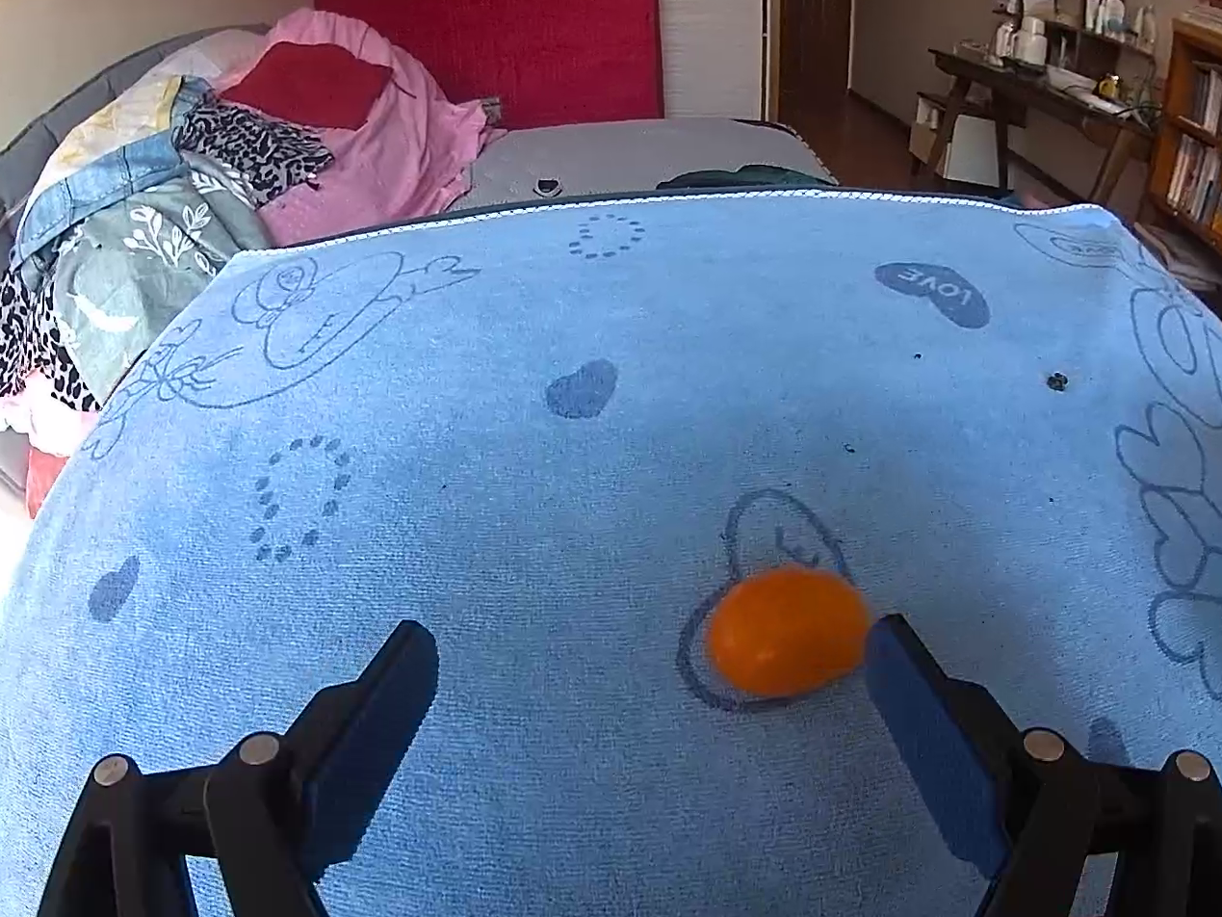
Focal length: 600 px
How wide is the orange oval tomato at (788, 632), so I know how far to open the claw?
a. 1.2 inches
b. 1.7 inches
b.
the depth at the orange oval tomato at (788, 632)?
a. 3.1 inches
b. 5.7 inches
b.
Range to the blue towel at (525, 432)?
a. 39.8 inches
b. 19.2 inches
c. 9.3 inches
c.
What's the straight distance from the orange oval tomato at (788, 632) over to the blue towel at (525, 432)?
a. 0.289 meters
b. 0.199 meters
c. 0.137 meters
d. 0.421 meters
c.
